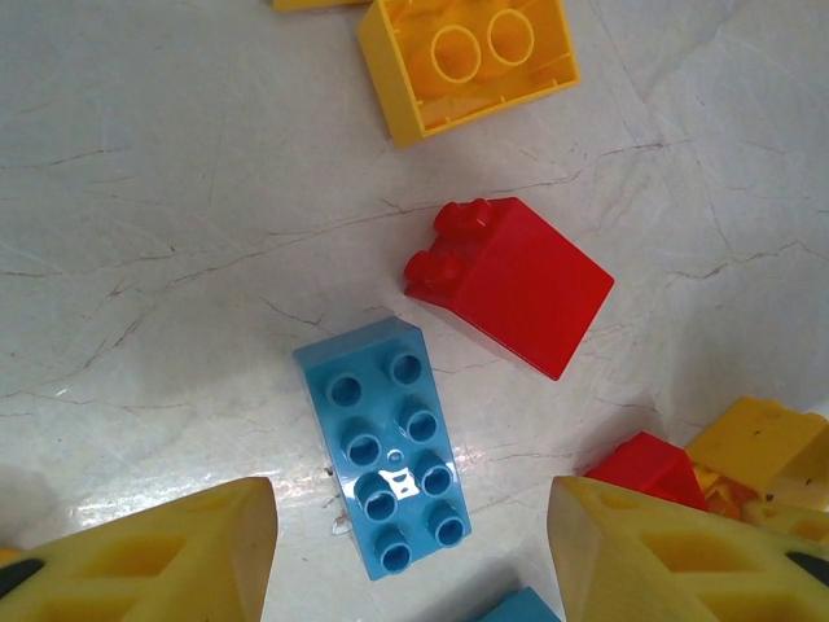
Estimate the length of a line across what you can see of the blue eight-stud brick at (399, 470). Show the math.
True size ≈ 6.4 cm
Endpoints: (353, 331), (427, 555)
Apparent size = √((427 − 353)² + (555 − 331)²) = 236 px
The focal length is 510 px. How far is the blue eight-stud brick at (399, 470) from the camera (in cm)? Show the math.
Depth = focal length × true size / apparent size = 510 × 6.4 / 236 = 13.8 cm
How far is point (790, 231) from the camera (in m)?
0.201
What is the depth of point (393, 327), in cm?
13.7
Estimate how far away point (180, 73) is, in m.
0.120
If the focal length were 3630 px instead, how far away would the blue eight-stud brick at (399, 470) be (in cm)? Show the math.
Depth = focal length × true size / apparent size = 3630 × 6.4 / 236 = 98.4 cm
